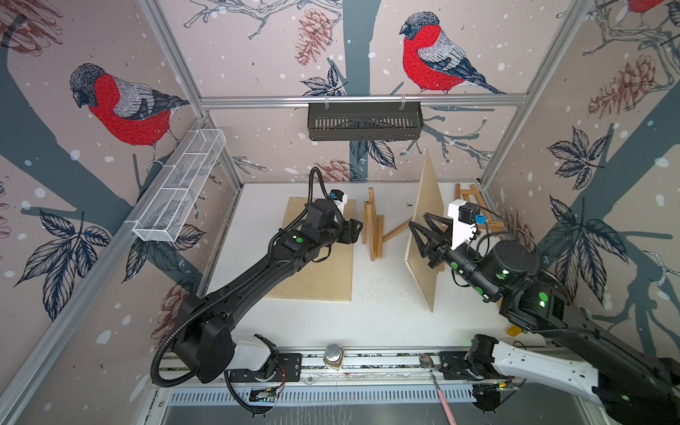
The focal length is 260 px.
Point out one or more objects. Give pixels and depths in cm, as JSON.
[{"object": "green circuit board", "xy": [270, 395], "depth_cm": 71.1}, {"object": "pink handled spoon", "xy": [425, 359], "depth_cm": 77.3}, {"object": "white wire mesh basket", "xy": [162, 219], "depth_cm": 71.1}, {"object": "black hanging basket", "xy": [389, 121], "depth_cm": 95.4}]
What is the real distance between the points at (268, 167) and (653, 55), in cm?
122.4
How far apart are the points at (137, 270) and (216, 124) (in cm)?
60.0
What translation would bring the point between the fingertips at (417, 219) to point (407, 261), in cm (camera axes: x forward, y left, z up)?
5.0, 1.1, -10.5
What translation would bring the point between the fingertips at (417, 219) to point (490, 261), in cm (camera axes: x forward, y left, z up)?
-15.5, -7.8, -6.0
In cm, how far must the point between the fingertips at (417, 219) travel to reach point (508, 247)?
19.4
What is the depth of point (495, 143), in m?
1.106
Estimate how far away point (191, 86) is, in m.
0.882
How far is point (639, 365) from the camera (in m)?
0.407
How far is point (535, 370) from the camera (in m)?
0.561
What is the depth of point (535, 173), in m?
0.924
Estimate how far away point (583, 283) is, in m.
0.722
